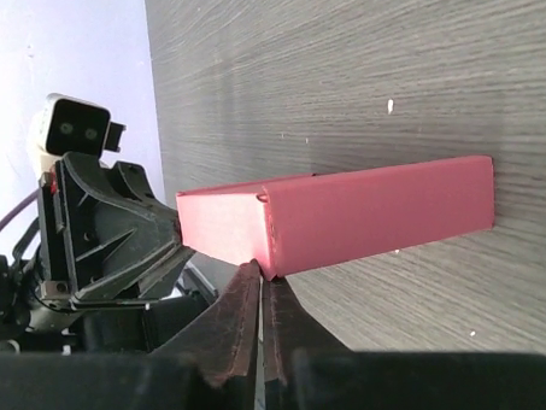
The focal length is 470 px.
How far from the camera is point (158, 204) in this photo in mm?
274

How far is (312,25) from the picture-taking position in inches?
9.75

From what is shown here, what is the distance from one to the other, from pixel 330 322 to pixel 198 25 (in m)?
0.309

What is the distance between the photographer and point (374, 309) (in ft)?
0.745

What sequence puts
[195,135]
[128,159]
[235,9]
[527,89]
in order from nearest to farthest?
[527,89], [235,9], [195,135], [128,159]

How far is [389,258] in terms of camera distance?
0.691 feet

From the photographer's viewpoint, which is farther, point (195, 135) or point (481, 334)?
point (195, 135)

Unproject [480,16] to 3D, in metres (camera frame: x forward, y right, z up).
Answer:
(0.150, 0.065, 0.059)

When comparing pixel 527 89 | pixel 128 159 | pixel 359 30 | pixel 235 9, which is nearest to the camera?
pixel 527 89

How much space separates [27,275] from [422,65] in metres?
0.292

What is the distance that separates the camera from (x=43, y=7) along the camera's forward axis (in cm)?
68.4

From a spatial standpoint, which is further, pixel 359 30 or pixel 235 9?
pixel 235 9

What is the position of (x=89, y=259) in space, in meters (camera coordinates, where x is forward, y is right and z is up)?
(0.268, -0.105, -0.031)

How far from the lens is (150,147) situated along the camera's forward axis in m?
0.777

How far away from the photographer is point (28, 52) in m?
0.685

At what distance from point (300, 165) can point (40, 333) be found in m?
0.248

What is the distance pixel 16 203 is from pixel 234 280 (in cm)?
69.9

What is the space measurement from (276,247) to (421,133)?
0.087 metres

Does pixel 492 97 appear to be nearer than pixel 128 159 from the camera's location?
Yes

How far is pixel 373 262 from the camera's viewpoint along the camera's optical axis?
0.733 feet

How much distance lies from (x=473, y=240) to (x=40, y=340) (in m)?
0.340

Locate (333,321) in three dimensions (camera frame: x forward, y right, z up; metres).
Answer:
(0.269, 0.034, -0.067)

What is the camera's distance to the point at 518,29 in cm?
13.8
